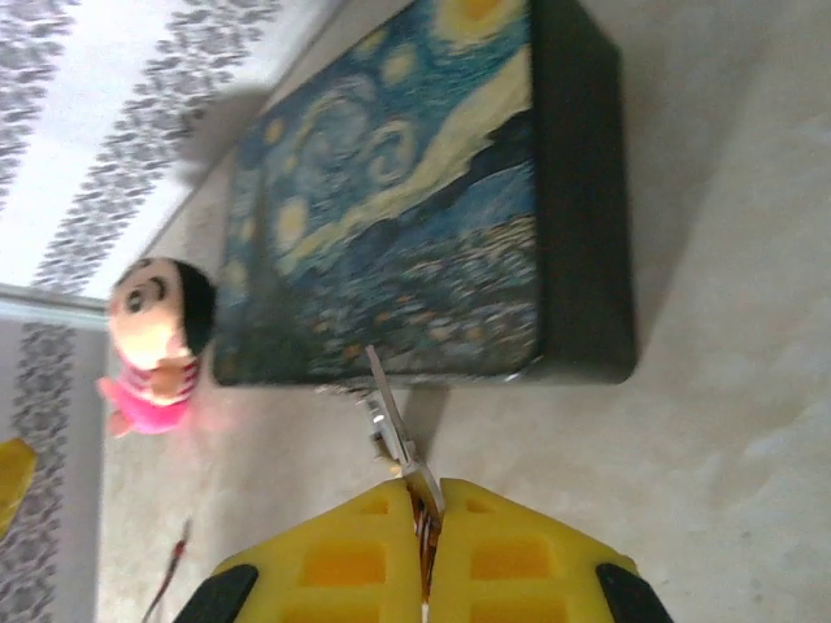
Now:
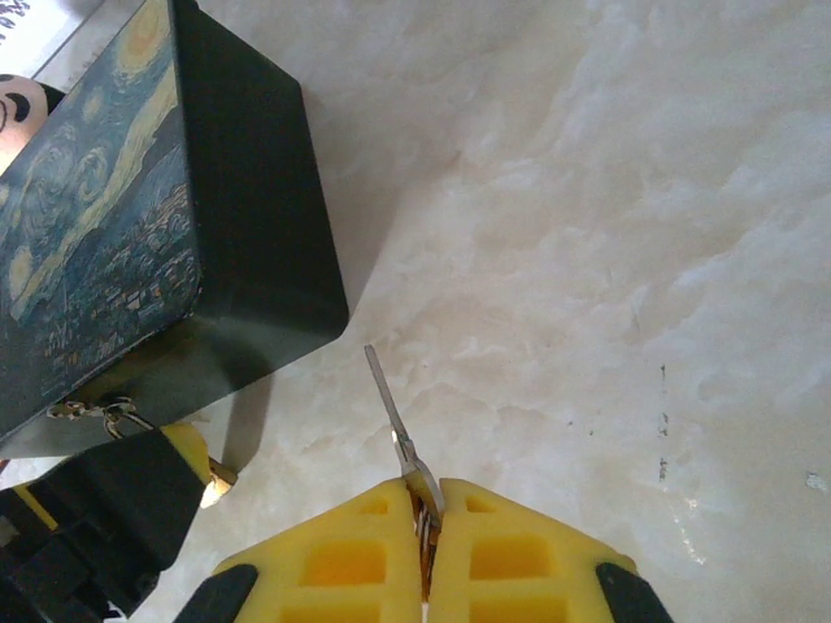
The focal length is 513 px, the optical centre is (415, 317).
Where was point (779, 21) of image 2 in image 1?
[803, 209]
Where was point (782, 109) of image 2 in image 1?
[820, 291]
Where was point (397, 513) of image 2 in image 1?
on the gripper
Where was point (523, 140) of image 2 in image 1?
hidden
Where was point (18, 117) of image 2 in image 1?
[159, 297]
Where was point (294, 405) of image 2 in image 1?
hidden
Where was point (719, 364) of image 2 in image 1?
[801, 534]
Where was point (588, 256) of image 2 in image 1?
[659, 422]
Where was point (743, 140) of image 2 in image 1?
[788, 319]
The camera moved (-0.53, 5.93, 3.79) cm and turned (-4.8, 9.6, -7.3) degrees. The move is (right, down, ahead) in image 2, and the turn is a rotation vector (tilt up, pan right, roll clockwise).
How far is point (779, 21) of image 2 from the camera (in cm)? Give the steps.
Match in image 1: (803, 209)
Lens distortion: small
Corrected for the turn = (803, 209) rotated by (4.8, -9.6, 7.3) degrees = (699, 218)
Shift in y = 218 - 21 = 197 px
Pixels from centre = 218 - 317 = -99 px
Depth = (focal length * move down - pixels from centre * move ahead) / shift = (513 * 5.93 - (-99) * 3.79) / 197 = (3042.09 - (-375.21)) / 197 = 3417.3 / 197 = 17.3 cm
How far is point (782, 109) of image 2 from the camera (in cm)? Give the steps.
Match in image 1: (820, 291)
Lens distortion: small
Corrected for the turn = (820, 291) rotated by (4.8, -9.6, 7.3) degrees = (700, 294)
Shift in y = 294 - 109 = 185 px
Pixels from centre = 294 - 317 = -23 px
Depth = (focal length * move down - pixels from centre * move ahead) / shift = (513 * 5.93 - (-23) * 3.79) / 185 = (3042.09 - (-87.17)) / 185 = 3129.26 / 185 = 16.9 cm
